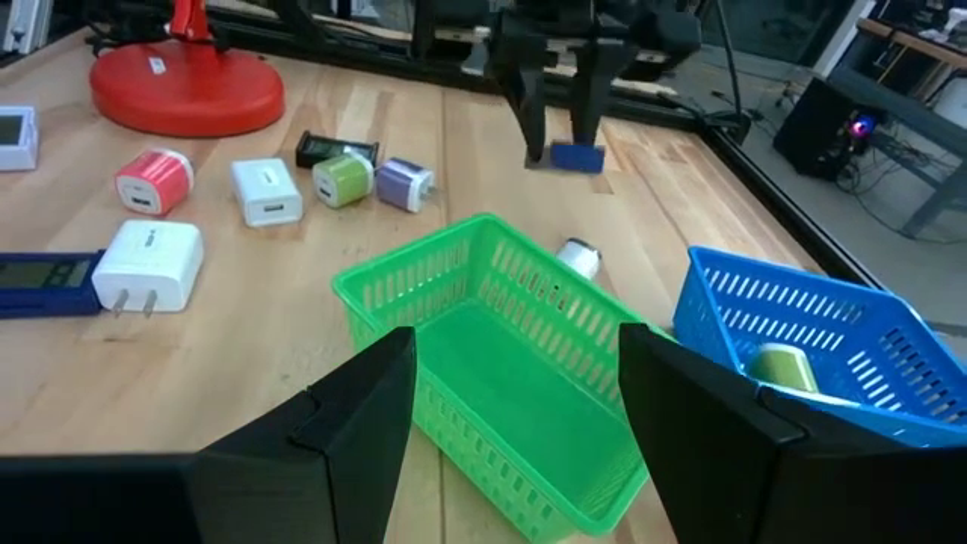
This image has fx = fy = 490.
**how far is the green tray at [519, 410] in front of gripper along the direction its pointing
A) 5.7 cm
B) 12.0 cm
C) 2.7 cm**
B)

